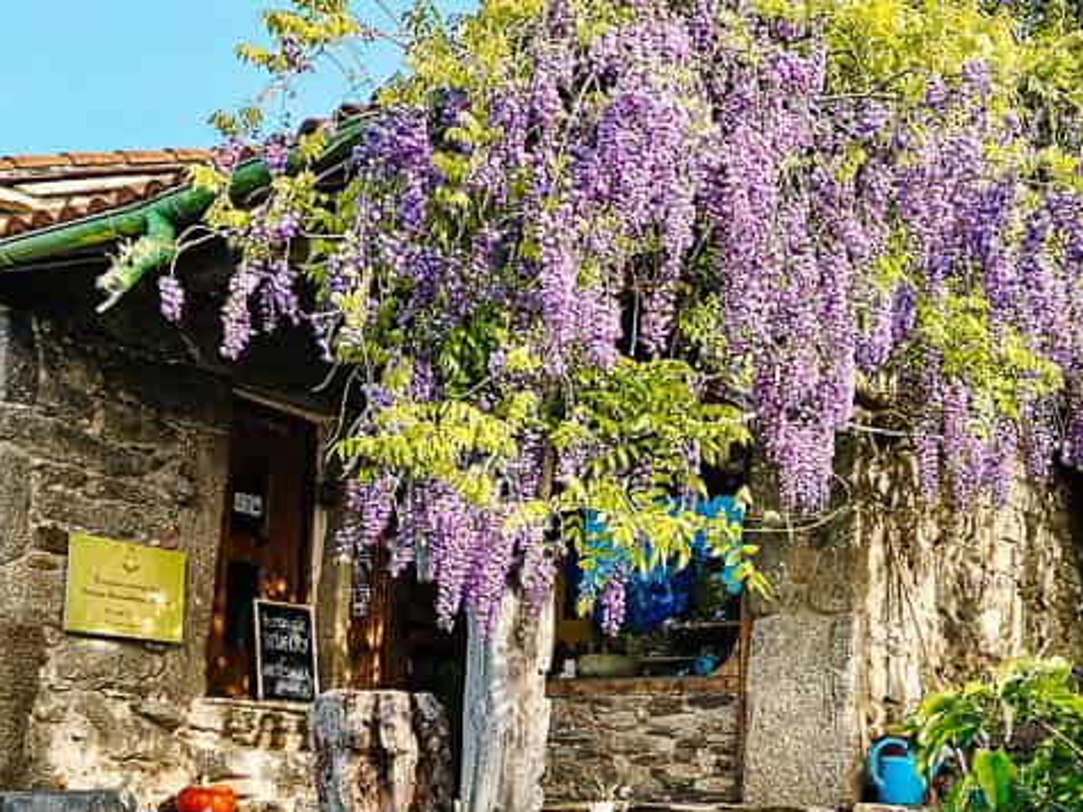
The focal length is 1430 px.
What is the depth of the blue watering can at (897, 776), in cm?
665.6
